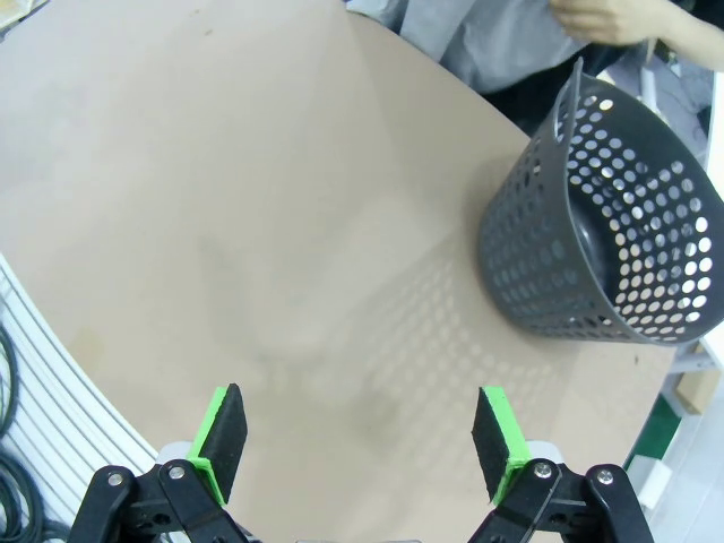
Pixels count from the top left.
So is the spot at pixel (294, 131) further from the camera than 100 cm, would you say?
no

